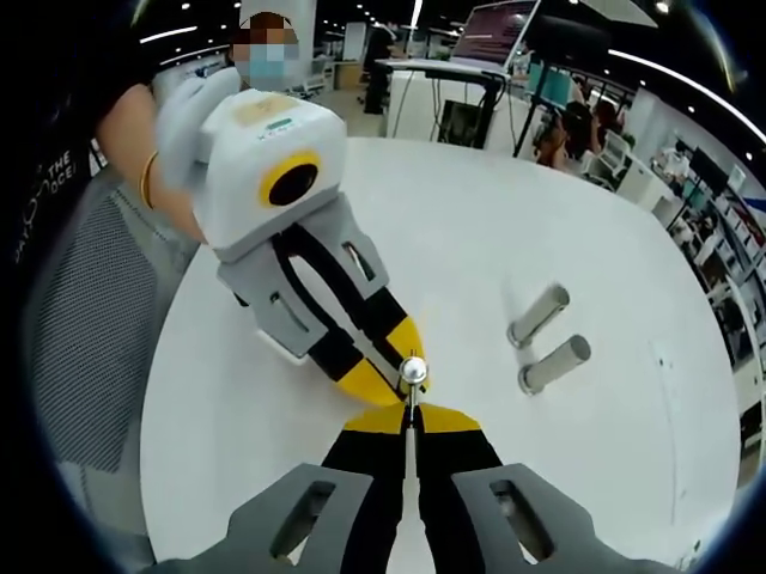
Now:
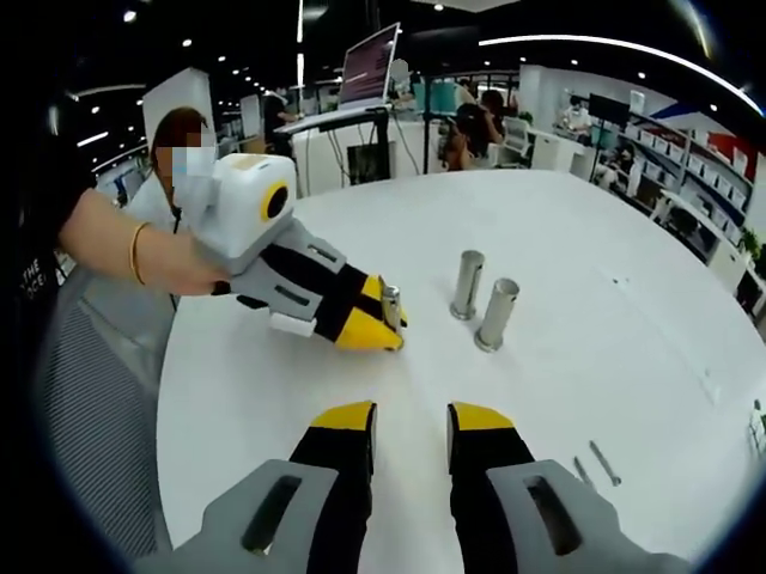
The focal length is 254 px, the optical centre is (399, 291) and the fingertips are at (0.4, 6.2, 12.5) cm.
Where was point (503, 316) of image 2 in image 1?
[560, 370]
